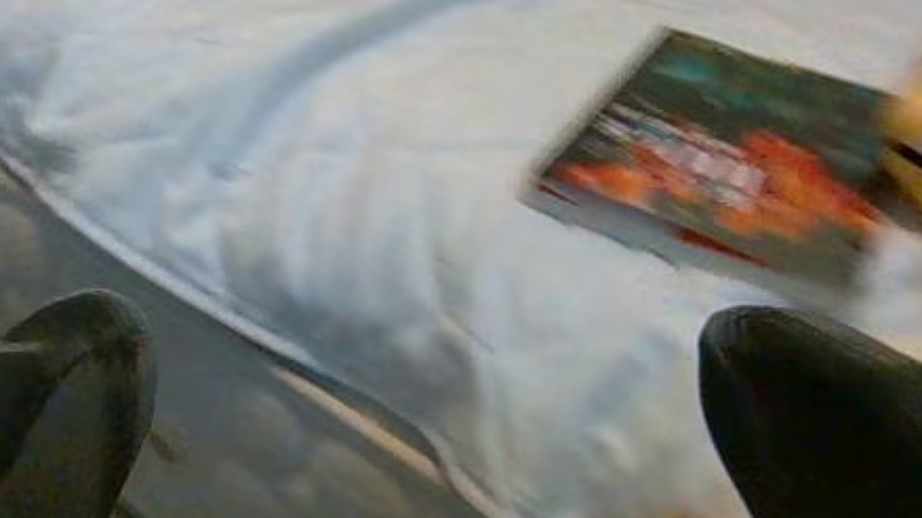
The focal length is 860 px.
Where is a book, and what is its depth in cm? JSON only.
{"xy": [716, 154], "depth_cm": 40.7}
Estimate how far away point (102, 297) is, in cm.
10.1
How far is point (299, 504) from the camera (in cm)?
45.6
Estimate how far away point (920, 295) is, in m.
0.330
